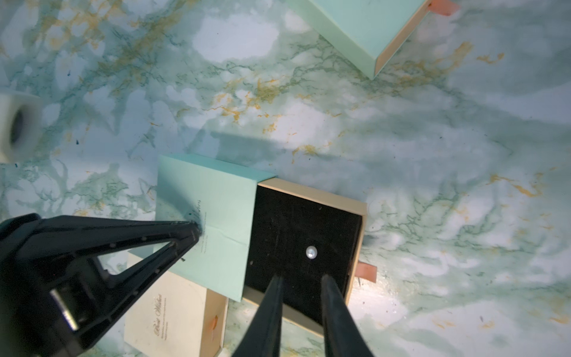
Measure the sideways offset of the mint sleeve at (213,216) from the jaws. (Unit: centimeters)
Left by 6.6 centimeters
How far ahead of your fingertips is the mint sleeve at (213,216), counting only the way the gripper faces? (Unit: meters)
~0.063 meters
